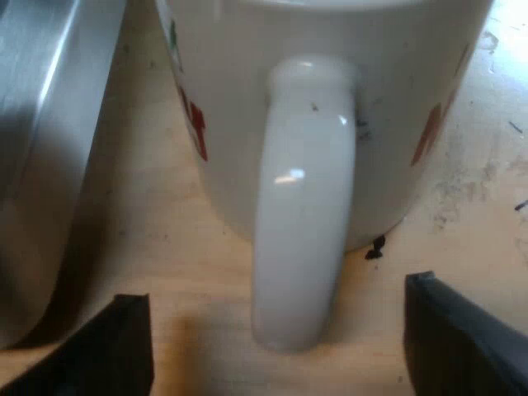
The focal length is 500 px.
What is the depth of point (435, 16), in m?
0.092
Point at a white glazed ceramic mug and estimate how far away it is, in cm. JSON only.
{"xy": [289, 82], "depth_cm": 9.7}
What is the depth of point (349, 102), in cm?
9.5
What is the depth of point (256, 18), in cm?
9.3
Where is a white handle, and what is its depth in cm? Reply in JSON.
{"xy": [307, 167], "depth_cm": 8.7}
